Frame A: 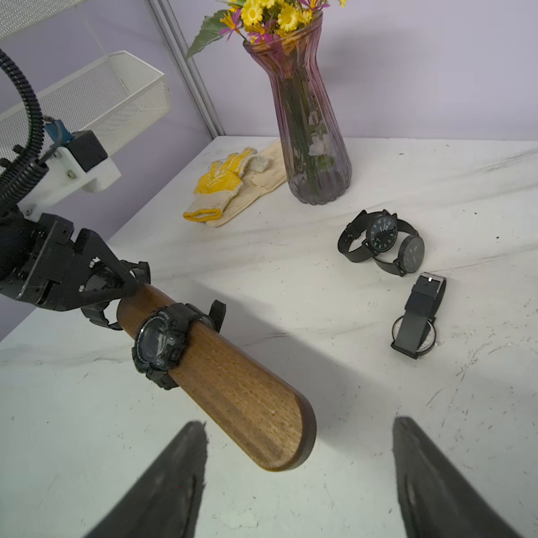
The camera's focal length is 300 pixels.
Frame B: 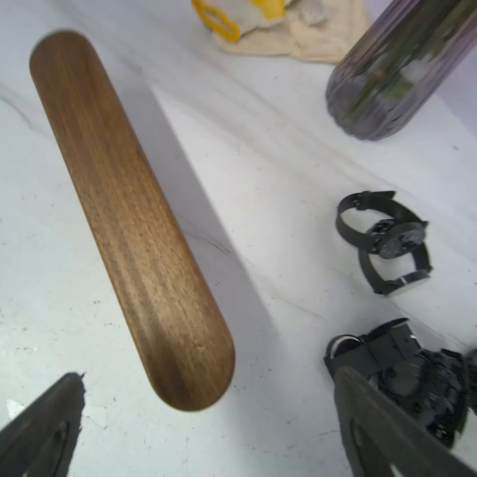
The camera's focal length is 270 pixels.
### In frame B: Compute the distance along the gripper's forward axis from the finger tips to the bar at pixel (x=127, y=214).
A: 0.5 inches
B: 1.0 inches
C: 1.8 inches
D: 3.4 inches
D

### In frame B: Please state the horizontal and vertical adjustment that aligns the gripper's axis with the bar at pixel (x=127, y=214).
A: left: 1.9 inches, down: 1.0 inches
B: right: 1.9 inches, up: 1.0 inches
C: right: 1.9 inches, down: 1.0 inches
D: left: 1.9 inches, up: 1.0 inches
D

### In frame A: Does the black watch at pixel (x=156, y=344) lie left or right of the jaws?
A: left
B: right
A

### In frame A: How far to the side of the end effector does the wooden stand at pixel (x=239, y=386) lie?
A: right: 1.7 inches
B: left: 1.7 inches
B

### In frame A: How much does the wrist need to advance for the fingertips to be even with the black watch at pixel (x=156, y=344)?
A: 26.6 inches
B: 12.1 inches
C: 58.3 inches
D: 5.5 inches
D

